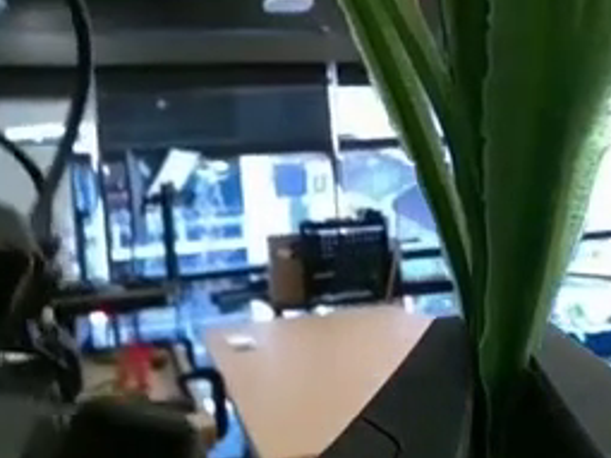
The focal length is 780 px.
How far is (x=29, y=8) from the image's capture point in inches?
168.52

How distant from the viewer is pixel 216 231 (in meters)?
4.295

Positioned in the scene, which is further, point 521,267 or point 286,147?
point 286,147

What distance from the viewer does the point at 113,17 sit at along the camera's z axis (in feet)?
14.277

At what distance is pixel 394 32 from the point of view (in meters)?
0.081

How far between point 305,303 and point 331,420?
226.4 centimetres

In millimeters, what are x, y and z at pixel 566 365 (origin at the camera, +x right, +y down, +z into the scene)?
(29, 15, 84)

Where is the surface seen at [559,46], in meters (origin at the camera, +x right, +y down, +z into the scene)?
(0.025, -0.018, 0.072)

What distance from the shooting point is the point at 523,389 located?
0.087m

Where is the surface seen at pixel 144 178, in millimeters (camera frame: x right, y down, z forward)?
(-791, -256, 4125)

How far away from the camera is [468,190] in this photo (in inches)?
3.26

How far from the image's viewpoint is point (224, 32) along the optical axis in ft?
14.507

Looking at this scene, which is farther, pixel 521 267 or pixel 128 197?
pixel 128 197

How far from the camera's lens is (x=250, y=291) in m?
4.222

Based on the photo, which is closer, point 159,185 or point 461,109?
point 461,109

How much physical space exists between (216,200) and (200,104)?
1.744 feet

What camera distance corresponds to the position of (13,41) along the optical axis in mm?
4268

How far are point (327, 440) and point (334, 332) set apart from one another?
1220 millimetres

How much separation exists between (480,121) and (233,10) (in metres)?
4.528

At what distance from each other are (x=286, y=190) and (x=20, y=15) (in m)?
1.621

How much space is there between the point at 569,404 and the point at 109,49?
450.4 centimetres
